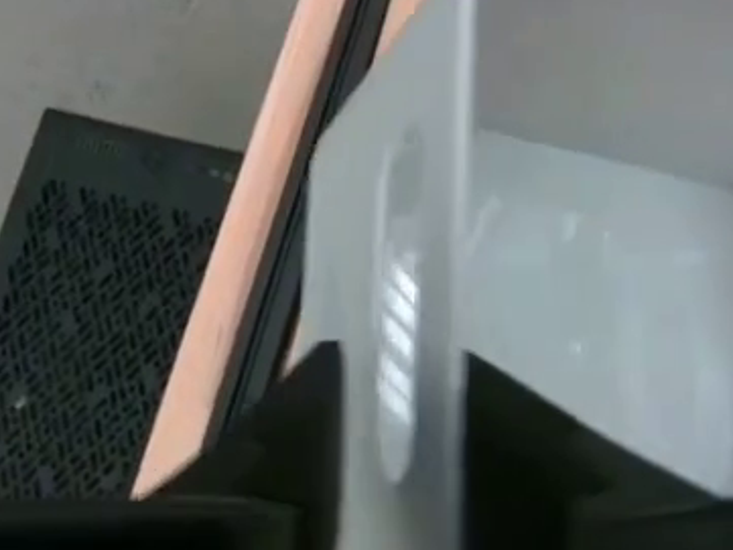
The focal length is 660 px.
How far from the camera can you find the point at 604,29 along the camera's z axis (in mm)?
166

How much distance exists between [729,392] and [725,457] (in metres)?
0.023

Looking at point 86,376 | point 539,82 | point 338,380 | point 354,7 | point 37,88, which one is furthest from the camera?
point 37,88

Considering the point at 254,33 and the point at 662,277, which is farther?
the point at 254,33

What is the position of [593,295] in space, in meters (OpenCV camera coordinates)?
(0.074, 0.006, 0.221)

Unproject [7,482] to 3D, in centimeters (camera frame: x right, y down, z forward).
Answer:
(-30.8, 17.7, 54.4)

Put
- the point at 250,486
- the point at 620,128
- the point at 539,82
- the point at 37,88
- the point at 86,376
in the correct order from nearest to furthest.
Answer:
the point at 250,486, the point at 539,82, the point at 620,128, the point at 86,376, the point at 37,88

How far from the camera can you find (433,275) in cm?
9.6

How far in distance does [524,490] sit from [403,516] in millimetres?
35

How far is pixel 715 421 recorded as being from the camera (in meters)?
0.238

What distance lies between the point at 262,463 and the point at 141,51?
4.271 ft

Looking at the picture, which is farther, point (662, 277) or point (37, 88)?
point (37, 88)

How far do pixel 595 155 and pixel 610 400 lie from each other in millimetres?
82

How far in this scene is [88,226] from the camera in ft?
1.909

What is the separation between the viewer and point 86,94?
1198mm

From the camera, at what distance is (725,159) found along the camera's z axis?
0.236 m

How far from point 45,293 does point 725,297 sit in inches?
20.90

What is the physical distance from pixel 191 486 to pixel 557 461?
36 mm

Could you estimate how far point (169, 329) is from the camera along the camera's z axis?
565mm

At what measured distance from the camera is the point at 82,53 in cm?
121.4

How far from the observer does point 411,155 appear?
0.362ft

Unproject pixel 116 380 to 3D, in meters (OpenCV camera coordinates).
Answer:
(-0.218, 0.092, 0.559)
